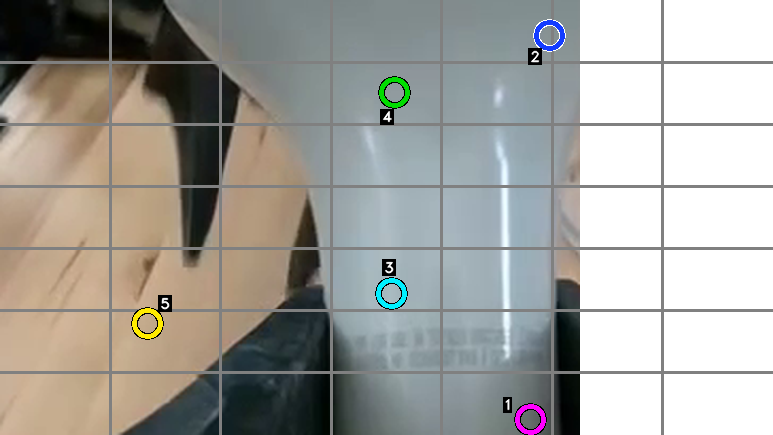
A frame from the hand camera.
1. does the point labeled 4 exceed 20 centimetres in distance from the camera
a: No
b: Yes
a
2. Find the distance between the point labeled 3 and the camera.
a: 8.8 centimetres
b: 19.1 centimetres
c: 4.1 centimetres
a
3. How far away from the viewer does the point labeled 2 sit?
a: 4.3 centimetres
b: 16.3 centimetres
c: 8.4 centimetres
c
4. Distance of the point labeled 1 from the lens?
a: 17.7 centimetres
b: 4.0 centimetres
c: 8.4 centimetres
c
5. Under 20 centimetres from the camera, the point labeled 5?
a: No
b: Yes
a
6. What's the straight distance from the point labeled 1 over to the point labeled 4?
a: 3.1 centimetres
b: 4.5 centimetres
b
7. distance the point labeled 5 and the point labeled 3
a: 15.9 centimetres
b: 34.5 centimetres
b
